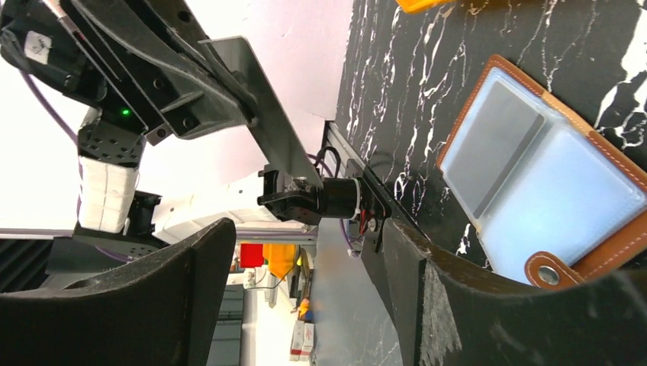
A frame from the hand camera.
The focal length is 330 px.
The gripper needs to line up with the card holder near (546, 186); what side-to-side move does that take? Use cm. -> right: 13.2cm
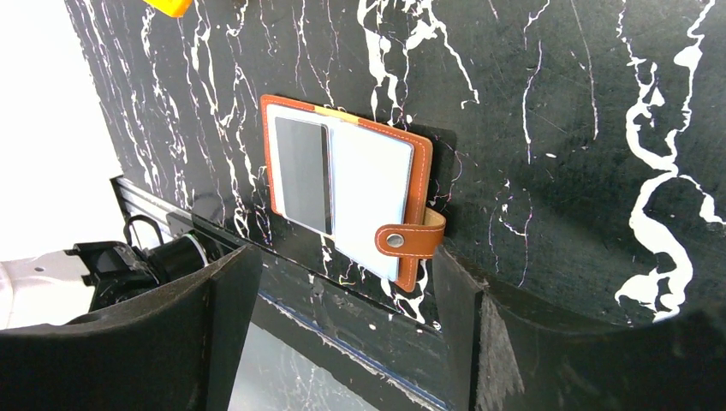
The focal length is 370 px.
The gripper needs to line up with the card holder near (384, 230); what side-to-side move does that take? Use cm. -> right: 2.0cm
